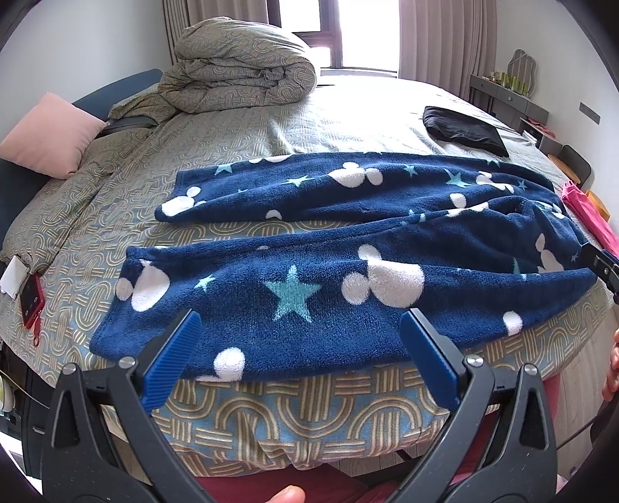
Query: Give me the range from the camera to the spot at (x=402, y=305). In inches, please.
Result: It's roughly 8.2 in from the lens.
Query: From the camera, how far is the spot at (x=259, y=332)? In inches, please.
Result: The depth is 8.0 in.
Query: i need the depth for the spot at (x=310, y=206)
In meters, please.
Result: The depth is 0.329 m.
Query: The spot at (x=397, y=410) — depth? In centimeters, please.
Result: The spot at (x=397, y=410) sits about 15.4 cm away.
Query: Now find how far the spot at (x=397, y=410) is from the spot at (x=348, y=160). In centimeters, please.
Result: Best guess: 39.5 cm.
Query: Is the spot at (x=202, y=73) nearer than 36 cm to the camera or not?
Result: no
